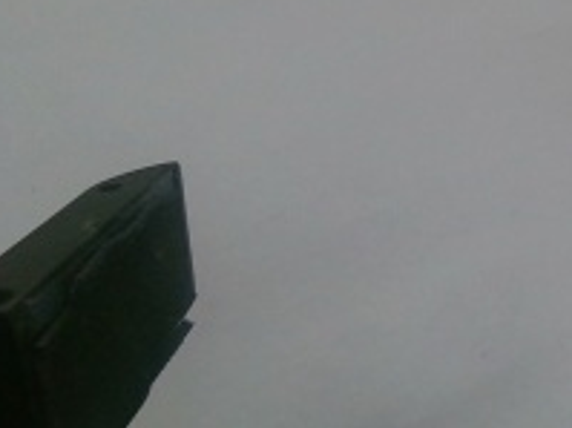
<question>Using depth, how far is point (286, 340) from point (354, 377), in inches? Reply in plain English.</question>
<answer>Roughly 0.8 inches in a straight line.</answer>
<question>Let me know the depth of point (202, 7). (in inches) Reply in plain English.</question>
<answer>It's 10.7 inches away.</answer>
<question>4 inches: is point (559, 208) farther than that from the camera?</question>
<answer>Yep.</answer>
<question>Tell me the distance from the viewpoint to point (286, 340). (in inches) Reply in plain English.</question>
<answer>Estimated at 6.2 inches.</answer>
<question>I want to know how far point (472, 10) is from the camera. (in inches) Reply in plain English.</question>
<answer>Its depth is about 10.8 inches.</answer>
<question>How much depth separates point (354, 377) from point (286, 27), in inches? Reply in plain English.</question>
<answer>About 4.3 inches further away.</answer>
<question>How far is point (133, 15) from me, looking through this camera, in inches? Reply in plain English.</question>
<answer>Roughly 10.4 inches from the viewpoint.</answer>
